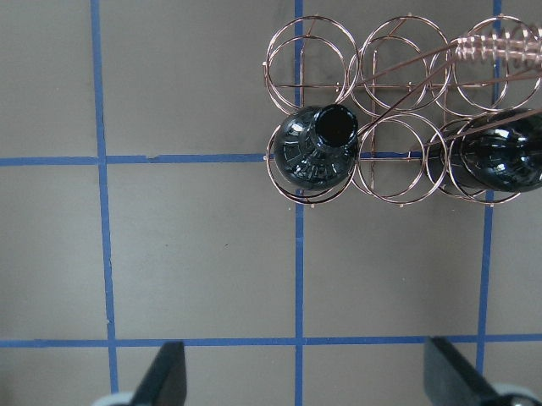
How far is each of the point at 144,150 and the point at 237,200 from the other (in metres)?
0.13

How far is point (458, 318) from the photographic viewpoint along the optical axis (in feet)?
1.67

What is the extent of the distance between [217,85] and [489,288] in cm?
43.1

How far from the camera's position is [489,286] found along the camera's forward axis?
0.50 meters

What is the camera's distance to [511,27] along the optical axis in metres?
0.47

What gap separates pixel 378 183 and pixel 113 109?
0.34 m

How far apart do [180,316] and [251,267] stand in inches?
4.42

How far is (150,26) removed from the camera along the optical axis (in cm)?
46.5

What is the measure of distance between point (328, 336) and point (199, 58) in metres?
0.39

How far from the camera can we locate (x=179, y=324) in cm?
50.8

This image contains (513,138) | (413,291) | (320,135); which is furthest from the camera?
(413,291)

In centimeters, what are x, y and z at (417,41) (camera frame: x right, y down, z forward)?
(17.0, -19.2, 47.0)

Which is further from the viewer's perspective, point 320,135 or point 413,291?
point 413,291

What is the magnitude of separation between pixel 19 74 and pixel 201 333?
39.3 centimetres

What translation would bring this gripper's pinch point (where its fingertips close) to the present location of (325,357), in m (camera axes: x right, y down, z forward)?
(0.054, 0.146, 0.354)

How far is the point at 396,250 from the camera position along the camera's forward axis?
0.50 m

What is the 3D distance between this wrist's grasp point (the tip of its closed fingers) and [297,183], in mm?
187

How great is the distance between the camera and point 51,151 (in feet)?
1.58

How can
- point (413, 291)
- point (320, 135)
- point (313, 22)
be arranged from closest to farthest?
point (320, 135)
point (313, 22)
point (413, 291)

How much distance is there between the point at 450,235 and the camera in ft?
1.63

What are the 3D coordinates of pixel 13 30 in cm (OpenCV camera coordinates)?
(-31.5, -20.4, 46.5)

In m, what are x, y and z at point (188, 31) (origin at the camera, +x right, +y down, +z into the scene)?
(-0.104, -0.202, 0.466)

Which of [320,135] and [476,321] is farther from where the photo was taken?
[476,321]

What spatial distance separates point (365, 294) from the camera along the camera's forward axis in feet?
1.66

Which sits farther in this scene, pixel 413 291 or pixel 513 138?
pixel 413 291

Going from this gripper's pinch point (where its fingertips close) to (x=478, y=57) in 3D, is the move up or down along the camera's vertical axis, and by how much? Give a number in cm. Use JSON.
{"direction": "up", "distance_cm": 12.3}

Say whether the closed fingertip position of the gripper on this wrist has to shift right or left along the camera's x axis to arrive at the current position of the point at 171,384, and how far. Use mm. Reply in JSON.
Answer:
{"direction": "left", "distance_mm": 44}
